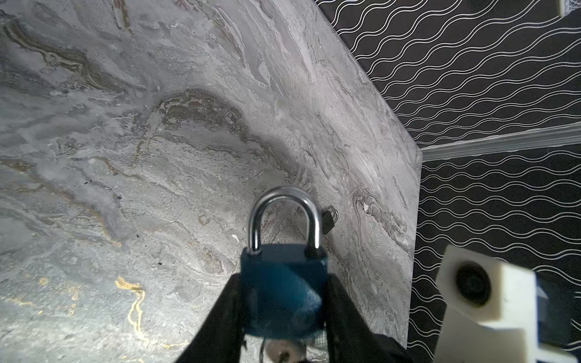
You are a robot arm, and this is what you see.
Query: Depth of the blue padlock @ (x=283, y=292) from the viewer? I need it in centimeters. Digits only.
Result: 8
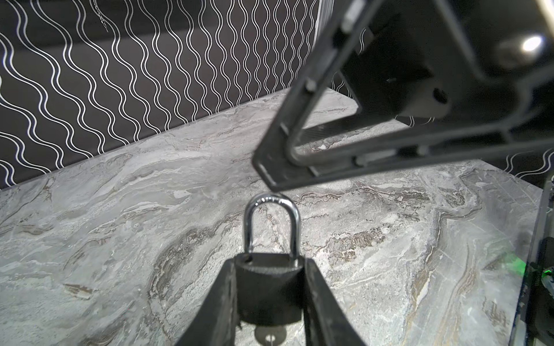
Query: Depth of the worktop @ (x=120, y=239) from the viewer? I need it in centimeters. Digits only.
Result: 33
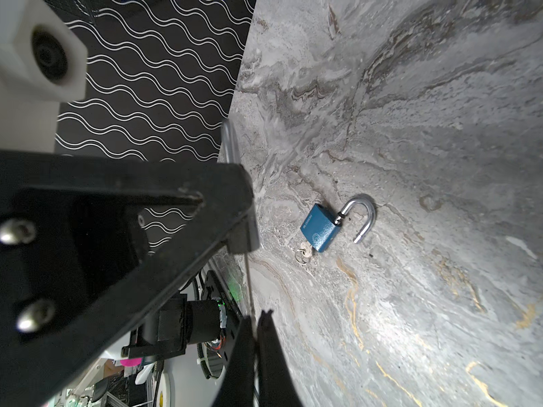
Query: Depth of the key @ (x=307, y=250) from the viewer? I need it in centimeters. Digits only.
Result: 27
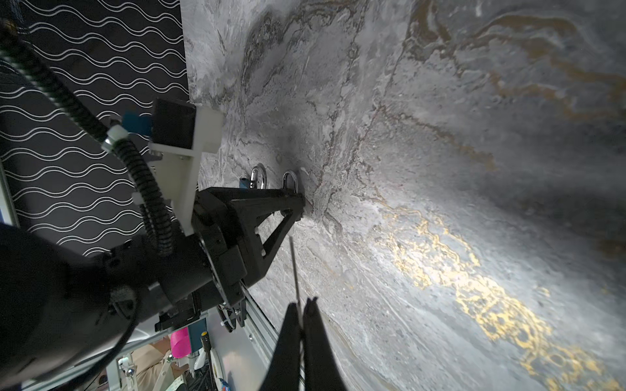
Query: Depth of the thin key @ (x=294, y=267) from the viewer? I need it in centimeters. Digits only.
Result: 27
